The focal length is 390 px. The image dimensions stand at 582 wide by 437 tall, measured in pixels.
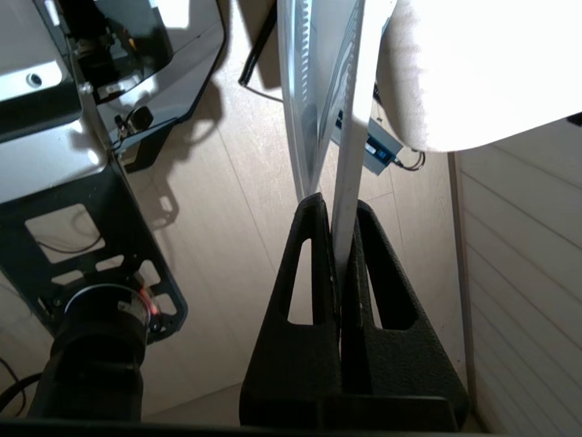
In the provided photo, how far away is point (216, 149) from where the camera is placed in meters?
0.982

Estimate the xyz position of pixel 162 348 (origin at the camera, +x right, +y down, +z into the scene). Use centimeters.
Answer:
(-40.5, 41.0, 124.5)

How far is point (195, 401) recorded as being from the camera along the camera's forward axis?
1.350m

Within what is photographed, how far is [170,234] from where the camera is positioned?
1.065m

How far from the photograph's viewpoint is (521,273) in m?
0.926

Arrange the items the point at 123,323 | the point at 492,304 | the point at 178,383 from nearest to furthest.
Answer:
1. the point at 123,323
2. the point at 492,304
3. the point at 178,383

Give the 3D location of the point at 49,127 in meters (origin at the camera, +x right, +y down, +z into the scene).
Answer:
(-0.217, -0.082, 0.356)

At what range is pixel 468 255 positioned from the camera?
3.942 feet

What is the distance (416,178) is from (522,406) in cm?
76.1

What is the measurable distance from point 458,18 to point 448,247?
3.759 feet

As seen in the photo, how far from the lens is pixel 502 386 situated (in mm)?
1263

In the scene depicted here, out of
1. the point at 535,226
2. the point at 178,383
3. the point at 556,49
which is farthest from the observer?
the point at 178,383

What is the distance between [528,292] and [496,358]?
16.80 inches

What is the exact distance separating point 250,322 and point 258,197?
1.404 feet

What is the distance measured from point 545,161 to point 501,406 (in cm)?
99.5

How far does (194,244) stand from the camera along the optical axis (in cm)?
108.9

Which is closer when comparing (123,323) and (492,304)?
(123,323)

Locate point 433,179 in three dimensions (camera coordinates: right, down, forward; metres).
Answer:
(0.419, -0.114, 1.138)

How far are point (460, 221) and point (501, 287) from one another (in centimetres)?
22.9

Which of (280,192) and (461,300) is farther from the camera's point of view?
(461,300)

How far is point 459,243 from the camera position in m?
1.240

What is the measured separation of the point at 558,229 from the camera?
0.742m

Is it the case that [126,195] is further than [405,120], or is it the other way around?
[126,195]
